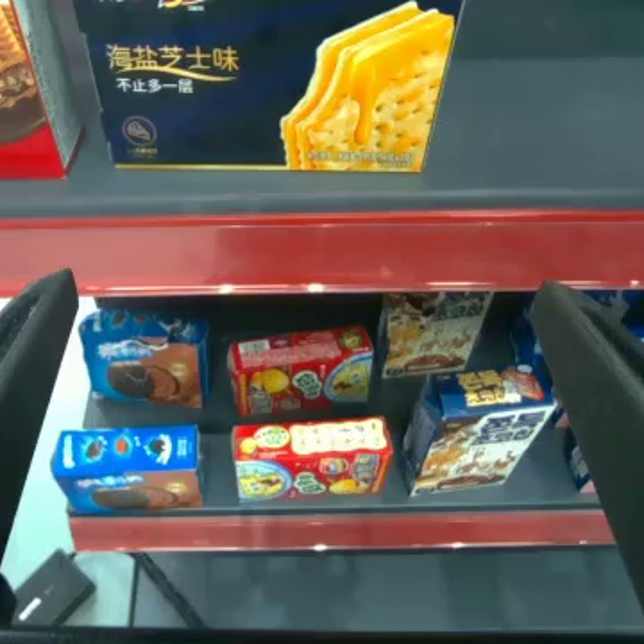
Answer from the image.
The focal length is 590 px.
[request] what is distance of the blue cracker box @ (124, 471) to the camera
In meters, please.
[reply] 0.53 m.
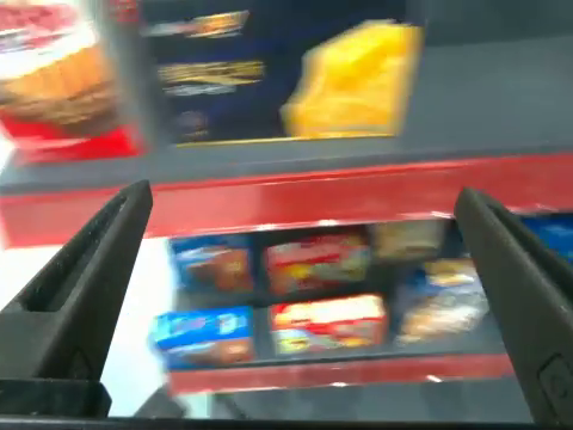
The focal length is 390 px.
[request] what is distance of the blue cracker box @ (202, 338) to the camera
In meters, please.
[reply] 0.52 m.
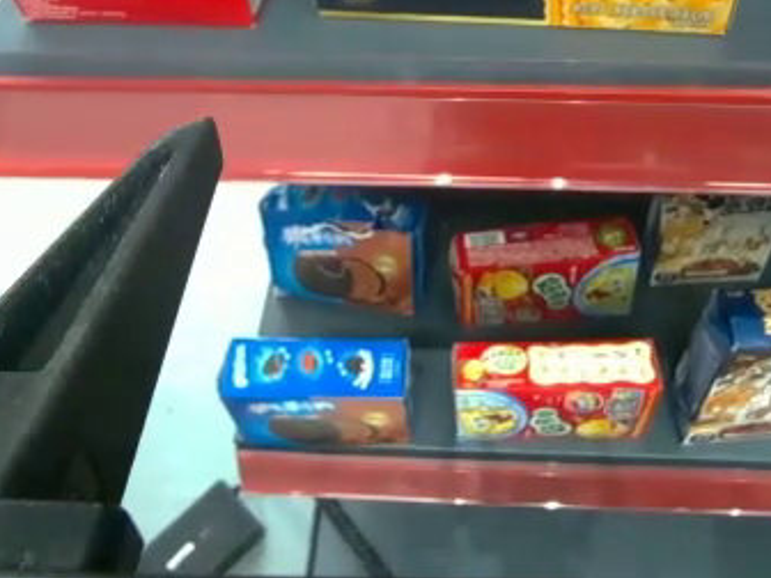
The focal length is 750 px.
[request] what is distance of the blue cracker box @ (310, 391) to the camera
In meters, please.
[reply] 0.52 m.
